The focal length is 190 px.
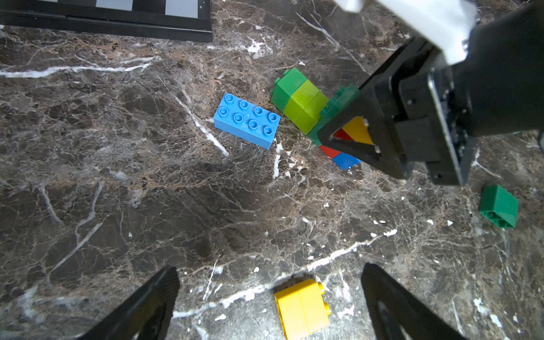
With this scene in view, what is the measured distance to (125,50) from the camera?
21.3cm

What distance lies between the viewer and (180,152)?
19.3 centimetres

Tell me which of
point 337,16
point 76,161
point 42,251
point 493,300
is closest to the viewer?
point 42,251

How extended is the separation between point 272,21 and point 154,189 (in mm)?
254

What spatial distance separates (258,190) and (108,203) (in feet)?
0.441

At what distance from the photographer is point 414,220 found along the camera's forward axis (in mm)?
223

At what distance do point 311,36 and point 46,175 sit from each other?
333 millimetres

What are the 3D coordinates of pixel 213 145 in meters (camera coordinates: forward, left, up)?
(0.202, 0.057, 0.019)

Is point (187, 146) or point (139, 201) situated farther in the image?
point (187, 146)

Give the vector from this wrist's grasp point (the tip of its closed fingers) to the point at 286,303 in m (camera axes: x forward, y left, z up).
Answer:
(0.064, -0.016, -0.059)

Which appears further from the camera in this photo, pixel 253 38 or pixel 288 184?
pixel 253 38

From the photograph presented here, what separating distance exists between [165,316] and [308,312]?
122mm

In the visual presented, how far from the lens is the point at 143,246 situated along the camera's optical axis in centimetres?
16.5

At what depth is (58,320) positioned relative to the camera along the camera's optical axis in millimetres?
142

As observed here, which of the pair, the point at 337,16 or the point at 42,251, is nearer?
the point at 42,251

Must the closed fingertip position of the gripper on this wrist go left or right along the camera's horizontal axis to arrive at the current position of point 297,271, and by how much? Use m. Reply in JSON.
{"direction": "right", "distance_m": 0.029}

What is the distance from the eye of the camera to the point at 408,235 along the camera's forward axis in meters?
0.216

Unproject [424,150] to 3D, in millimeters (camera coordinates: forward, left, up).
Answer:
(107, -89, 8)

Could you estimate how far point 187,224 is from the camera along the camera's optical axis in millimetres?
176

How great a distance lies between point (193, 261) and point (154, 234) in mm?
41

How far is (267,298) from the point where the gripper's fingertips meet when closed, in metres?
0.099

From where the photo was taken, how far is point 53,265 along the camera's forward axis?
5.90 inches

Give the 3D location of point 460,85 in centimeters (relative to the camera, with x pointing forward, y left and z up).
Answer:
(10.0, -10.2, 3.9)

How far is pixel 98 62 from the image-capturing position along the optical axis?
0.203 metres

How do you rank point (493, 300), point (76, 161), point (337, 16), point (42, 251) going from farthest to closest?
point (337, 16)
point (493, 300)
point (76, 161)
point (42, 251)

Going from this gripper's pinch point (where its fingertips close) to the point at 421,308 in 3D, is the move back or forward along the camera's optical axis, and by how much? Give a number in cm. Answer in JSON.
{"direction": "back", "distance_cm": 3.1}

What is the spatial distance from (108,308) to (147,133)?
0.468ft
